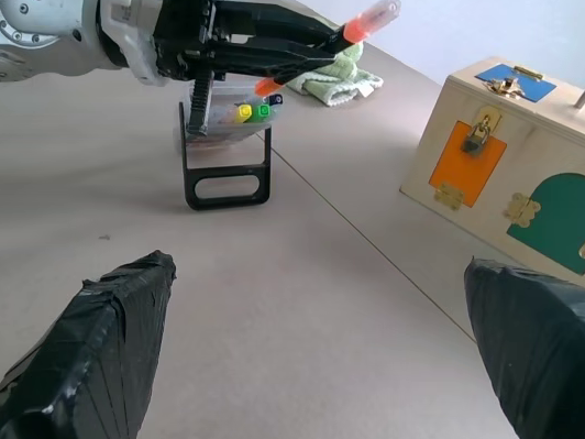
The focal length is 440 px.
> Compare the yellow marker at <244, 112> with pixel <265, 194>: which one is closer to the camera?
The yellow marker at <244, 112>.
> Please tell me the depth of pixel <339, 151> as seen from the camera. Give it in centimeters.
Approximately 50.1 cm.
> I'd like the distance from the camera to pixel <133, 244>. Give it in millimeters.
Approximately 341 mm.
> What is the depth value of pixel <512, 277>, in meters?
Approximately 0.084 m.
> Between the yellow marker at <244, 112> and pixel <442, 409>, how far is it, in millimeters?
Approximately 254 mm.
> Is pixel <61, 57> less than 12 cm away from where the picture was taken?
No.
